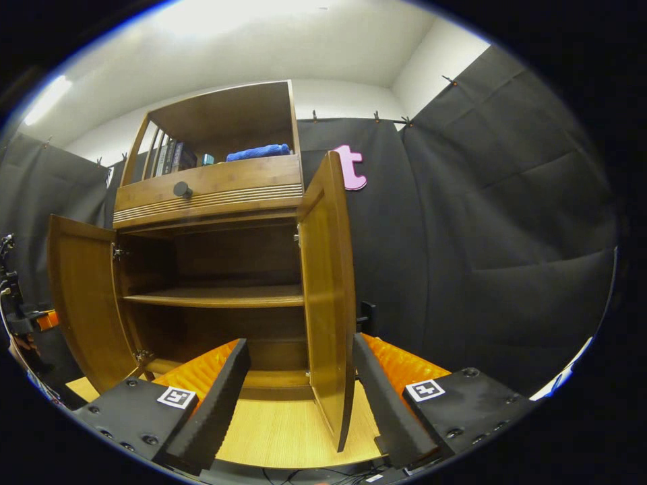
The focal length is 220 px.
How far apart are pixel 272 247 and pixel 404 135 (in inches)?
52.69

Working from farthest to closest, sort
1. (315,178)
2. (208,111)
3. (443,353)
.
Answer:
(443,353), (208,111), (315,178)

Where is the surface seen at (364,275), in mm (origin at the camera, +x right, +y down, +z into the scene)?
(233, 206, 1182)

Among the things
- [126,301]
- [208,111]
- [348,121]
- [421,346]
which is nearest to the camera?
[126,301]

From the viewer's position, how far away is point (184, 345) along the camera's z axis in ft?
2.191

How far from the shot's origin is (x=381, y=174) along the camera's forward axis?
4.190 feet

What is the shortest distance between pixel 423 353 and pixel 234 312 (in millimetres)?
1154

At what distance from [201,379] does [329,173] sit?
0.767ft

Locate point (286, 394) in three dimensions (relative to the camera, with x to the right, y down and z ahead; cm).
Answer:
(-10.0, 57.3, 53.9)

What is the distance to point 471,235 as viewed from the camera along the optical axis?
91.0cm

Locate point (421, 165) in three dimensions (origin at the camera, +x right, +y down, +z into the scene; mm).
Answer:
(659, -569, 1229)

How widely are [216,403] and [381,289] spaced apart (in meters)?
1.202

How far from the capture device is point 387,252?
1205 millimetres

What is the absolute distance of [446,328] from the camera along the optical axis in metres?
0.982

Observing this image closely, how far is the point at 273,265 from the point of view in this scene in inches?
34.66

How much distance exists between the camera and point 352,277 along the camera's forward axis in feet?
0.683

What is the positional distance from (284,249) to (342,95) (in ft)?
6.119

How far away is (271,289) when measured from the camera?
675mm

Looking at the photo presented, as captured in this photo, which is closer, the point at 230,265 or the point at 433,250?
the point at 230,265

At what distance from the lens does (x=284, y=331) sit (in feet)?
2.760

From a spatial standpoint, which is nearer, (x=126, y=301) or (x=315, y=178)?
(x=315, y=178)

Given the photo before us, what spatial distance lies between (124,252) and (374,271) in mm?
1190
